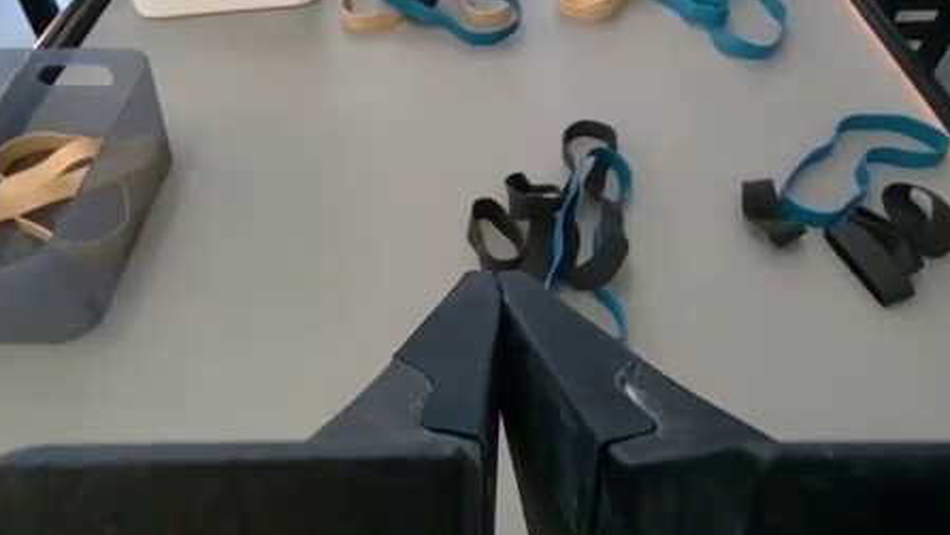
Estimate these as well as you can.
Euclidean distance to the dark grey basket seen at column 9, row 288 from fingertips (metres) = 0.346
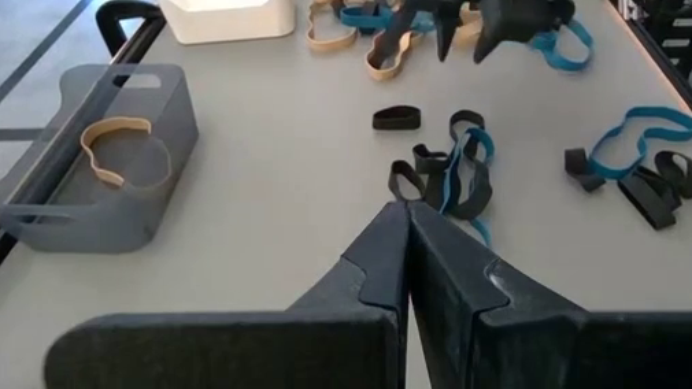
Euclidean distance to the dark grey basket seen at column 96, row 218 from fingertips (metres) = 0.347
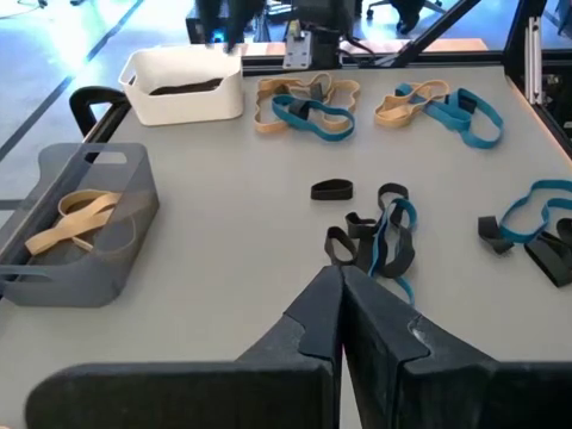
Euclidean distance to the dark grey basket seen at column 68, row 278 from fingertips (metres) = 0.348
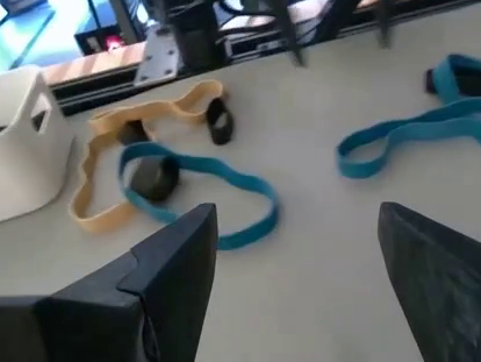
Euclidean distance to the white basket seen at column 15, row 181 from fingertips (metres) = 0.290
